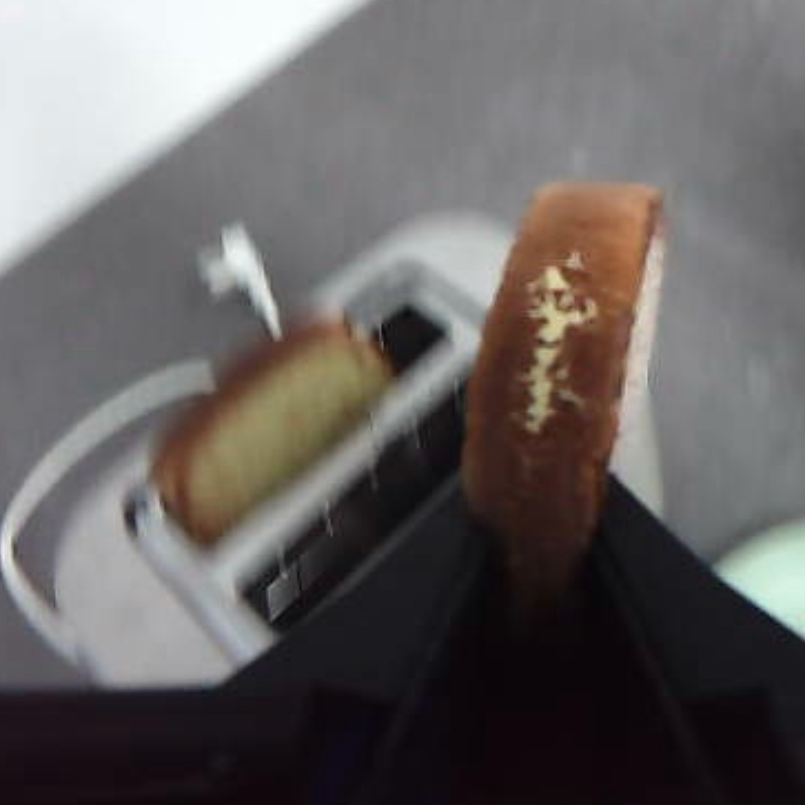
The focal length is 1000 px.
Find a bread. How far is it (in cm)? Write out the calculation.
Position in the image: (296, 393)
Endpoints: (167, 507), (361, 338)
Size in pixels = √((361 − 167)² + (507 − 338)²) = 257 px
True size ≈ 10.1 cm
Distance from the camera = focal length × true size / size in pixels = 1000 × 10.1 / 257 = 39.3 cm
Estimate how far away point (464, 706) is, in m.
0.105
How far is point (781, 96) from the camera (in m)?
0.718
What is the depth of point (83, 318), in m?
0.713
